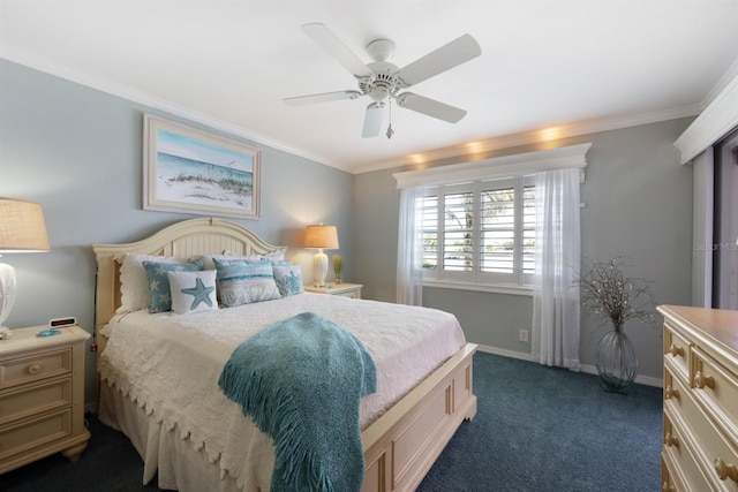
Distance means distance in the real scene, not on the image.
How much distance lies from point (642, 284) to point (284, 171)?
3.94 metres

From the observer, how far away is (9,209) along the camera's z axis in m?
1.63

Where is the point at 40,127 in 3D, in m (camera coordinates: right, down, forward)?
(-2.23, -0.81, 2.04)

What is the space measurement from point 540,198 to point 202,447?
11.4ft

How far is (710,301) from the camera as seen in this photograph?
236 centimetres

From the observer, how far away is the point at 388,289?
174 inches

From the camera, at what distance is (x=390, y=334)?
1.67 metres

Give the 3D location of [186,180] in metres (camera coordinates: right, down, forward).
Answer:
(-1.70, -0.61, 2.79)

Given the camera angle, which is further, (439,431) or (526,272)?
(526,272)

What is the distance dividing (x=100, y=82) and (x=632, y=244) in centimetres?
473

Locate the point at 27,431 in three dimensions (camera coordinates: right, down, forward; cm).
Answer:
(-184, 100, 162)

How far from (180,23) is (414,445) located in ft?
8.66

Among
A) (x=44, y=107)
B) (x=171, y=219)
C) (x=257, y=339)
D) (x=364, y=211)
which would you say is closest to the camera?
(x=257, y=339)

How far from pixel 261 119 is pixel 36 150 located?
1.63 meters

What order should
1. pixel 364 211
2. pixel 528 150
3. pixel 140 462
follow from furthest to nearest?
pixel 364 211
pixel 528 150
pixel 140 462

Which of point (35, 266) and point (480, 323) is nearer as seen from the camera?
point (35, 266)

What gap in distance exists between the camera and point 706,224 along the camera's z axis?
7.80ft

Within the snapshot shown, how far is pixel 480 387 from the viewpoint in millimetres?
2703

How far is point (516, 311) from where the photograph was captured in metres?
3.44

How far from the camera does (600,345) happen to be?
2.73 m

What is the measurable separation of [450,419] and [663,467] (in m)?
0.99

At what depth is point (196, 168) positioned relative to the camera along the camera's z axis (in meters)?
2.87

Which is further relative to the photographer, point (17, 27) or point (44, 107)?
point (44, 107)
